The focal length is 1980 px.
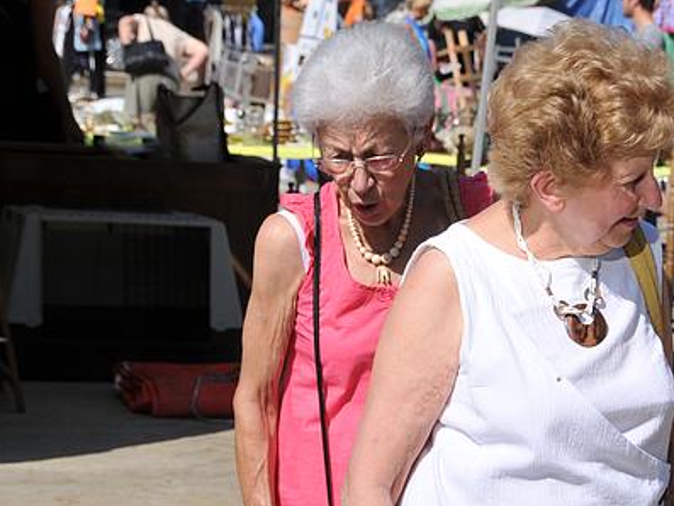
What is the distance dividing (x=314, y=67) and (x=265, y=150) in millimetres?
9475

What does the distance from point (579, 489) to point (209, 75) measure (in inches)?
539

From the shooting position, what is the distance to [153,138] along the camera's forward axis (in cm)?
1190

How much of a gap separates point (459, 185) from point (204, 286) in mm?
6894

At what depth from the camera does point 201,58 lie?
15.2 metres

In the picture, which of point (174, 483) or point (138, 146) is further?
point (138, 146)

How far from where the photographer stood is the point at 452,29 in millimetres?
26285

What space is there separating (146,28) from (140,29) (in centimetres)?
45

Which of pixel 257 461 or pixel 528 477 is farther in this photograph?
pixel 257 461

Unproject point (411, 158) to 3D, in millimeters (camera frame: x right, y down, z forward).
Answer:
(124, -157, 3303)

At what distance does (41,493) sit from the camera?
7.45 metres

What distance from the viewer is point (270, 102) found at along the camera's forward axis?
1699 centimetres

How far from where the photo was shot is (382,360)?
267 cm

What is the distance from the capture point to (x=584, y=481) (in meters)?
2.61

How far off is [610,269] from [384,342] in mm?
329

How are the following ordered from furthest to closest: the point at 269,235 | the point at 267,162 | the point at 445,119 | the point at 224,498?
1. the point at 445,119
2. the point at 267,162
3. the point at 224,498
4. the point at 269,235

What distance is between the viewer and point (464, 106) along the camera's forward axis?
16988 mm

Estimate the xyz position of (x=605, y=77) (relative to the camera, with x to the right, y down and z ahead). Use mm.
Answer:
(359, -235, 2654)

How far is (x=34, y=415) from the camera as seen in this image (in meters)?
8.97

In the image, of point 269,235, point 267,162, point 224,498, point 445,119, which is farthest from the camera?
point 445,119

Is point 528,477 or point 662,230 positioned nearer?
point 528,477

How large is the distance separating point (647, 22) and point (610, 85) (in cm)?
1047

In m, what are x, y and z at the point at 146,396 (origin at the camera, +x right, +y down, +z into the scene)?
(-0.86, 0.65, 8.97)
